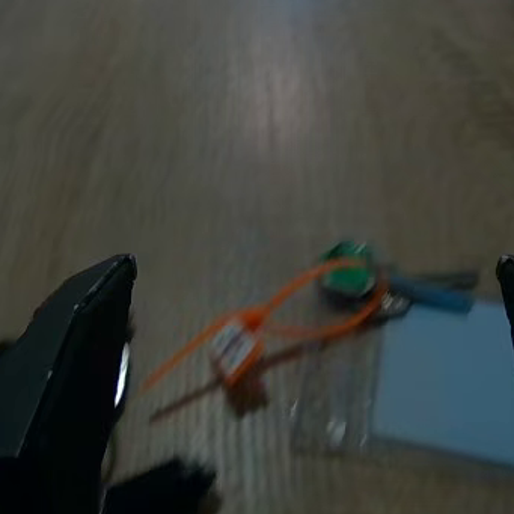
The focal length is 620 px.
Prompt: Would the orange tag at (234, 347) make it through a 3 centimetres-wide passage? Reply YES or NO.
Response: YES

